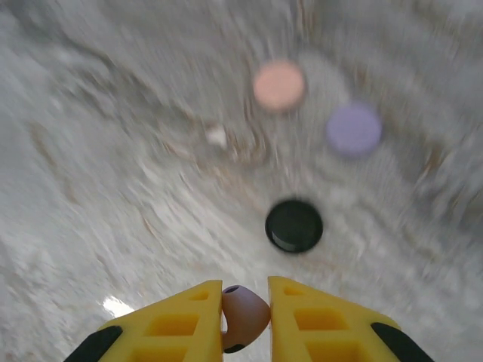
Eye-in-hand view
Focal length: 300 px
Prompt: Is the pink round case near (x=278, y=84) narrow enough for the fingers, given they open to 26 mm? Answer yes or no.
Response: no

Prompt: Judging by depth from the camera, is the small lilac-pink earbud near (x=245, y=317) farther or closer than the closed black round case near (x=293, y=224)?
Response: closer

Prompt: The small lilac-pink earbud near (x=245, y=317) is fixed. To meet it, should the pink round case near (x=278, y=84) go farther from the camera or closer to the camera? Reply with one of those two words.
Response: closer

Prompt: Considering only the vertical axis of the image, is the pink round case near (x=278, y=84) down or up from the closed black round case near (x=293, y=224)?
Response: up

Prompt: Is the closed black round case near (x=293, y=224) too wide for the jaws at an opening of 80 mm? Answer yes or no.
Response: no

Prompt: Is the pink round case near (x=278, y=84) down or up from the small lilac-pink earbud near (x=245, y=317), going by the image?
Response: up

